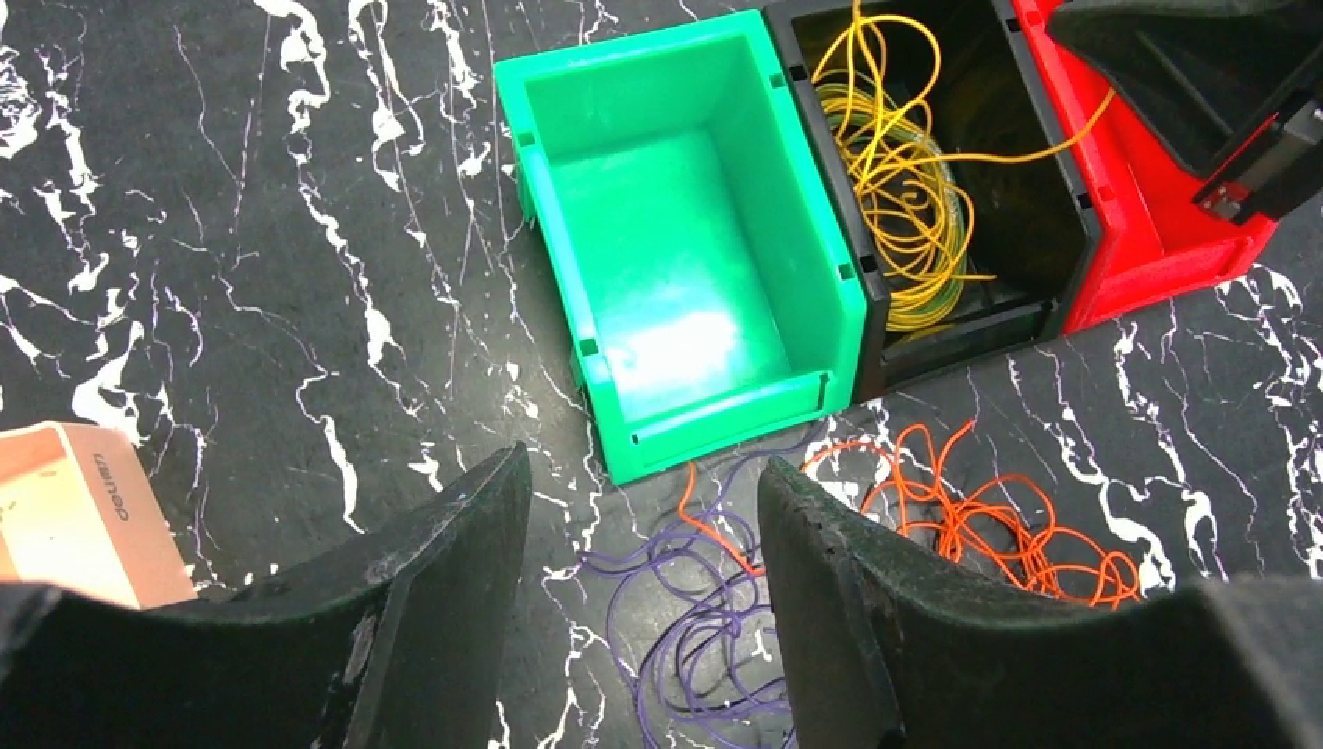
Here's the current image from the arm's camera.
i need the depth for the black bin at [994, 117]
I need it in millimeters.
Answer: It's 330 millimeters away.
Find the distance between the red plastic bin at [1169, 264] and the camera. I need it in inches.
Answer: It's roughly 13.5 inches from the lens.
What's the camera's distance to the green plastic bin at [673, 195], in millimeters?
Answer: 357 millimeters.
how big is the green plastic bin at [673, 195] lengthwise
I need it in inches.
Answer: Around 7.2 inches long.
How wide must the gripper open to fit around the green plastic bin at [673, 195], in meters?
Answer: Approximately 0.119 meters.
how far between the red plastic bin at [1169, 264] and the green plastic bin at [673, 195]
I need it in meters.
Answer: That's roughly 0.257 meters.
